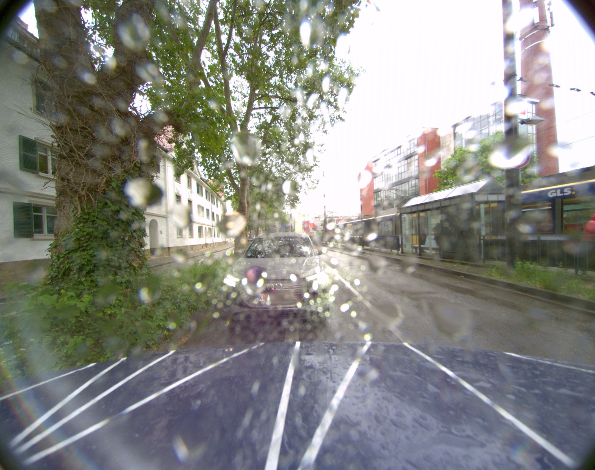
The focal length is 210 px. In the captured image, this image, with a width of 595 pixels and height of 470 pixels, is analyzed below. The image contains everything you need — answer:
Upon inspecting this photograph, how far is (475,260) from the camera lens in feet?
25.0

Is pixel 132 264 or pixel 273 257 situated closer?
pixel 132 264

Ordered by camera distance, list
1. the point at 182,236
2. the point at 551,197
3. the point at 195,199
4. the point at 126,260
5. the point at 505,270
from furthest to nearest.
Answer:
the point at 195,199
the point at 182,236
the point at 551,197
the point at 505,270
the point at 126,260

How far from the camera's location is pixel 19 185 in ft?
29.6

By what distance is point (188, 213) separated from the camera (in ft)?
80.5

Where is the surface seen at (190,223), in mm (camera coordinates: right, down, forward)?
(-13030, -1697, 25158)

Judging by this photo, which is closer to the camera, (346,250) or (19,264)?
(19,264)

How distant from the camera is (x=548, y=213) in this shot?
7527 millimetres

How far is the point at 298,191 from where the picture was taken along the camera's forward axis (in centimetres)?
1906

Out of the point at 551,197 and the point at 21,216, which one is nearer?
the point at 551,197

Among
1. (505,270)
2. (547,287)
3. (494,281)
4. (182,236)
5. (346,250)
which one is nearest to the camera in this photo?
(547,287)

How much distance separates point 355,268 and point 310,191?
1066 centimetres

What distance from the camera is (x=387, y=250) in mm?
13268

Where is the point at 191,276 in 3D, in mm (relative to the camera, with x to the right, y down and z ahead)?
(-3045, 1102, 5953)

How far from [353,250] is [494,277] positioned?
40.4 feet

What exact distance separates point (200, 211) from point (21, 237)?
21.6 m

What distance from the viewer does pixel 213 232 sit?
3599cm

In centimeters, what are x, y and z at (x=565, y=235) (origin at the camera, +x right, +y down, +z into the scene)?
(1063, -9, 832)

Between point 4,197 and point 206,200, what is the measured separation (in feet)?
81.2

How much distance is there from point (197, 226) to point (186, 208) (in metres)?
4.05

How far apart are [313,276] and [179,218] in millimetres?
22813

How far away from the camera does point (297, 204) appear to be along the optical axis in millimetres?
22193

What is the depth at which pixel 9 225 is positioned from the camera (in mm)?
8640
